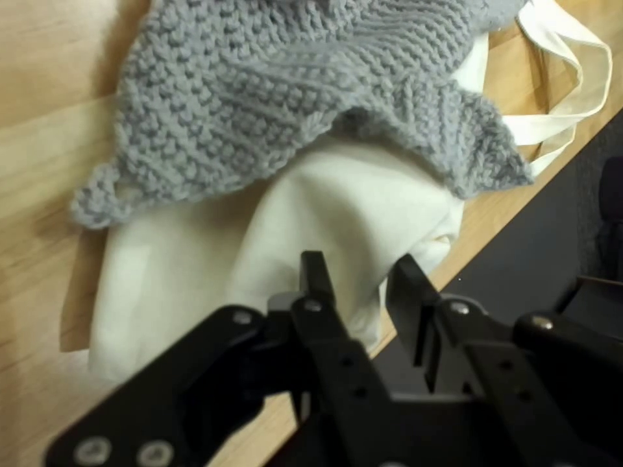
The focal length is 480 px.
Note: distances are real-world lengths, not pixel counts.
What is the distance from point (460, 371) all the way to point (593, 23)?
0.547m

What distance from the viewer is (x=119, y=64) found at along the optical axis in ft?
0.580

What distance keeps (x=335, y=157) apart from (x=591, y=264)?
4624mm

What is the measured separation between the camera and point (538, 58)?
1.412 ft

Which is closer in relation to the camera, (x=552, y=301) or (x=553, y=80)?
(x=553, y=80)

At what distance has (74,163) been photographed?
0.556ft

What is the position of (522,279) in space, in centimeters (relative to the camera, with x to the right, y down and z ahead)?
(136.9, 29.8, 320.6)

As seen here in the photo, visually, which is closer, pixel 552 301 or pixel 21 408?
pixel 21 408

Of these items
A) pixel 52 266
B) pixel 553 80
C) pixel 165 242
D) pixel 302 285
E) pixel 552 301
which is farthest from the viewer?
pixel 552 301

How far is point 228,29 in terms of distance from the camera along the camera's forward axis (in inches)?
7.25

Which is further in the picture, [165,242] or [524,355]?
[165,242]

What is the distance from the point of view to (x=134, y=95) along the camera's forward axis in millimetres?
164

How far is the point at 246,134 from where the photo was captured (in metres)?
0.178

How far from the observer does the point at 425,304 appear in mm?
141

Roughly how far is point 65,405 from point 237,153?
118 mm

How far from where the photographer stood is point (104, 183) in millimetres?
165

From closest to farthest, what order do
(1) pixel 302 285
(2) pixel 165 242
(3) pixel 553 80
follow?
(1) pixel 302 285, (2) pixel 165 242, (3) pixel 553 80

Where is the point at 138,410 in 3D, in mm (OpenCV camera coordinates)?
(-32, 32, 85)

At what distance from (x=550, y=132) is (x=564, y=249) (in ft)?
12.053

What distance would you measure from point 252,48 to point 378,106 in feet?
0.184

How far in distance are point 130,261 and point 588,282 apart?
172.78 inches

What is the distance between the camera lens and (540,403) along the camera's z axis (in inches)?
3.46

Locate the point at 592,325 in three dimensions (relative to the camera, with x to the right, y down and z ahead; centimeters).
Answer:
(200.4, 65.9, 356.5)
